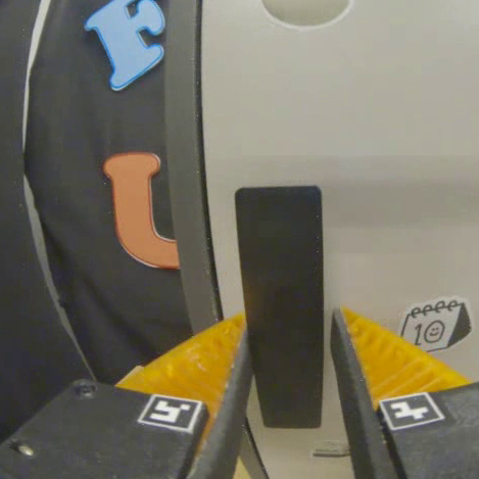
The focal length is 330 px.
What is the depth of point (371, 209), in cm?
14.4
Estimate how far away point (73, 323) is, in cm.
83.8
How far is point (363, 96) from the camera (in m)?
0.140
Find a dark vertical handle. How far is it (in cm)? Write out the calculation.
Pixel: (281, 249)
Edge pixels: (245, 309), (323, 305)
Apparent size = √((323 − 245)² + (309 − 305)²) = 78 px
Physical size ≈ 3.3 cm
Distance from the camera = focal length × physical size ÷ apparent size = 330 × 3.3 ÷ 78 = 14.0 cm
